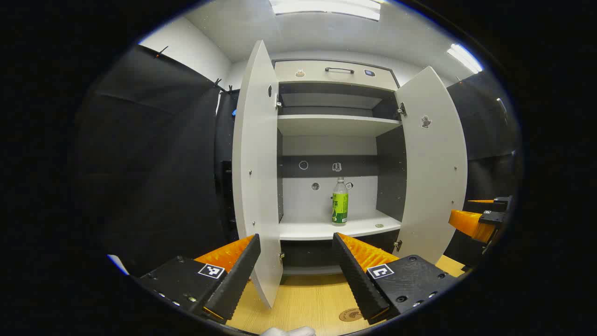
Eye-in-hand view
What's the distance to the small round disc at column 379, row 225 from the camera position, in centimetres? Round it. 47 cm.
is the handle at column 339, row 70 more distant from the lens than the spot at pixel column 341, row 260 Yes.
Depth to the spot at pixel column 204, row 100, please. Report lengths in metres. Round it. 0.75 m.
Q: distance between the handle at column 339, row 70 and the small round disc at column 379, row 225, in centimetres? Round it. 68 cm.
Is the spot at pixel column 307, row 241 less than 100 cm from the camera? Yes.
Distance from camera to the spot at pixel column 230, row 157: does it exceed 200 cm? No.
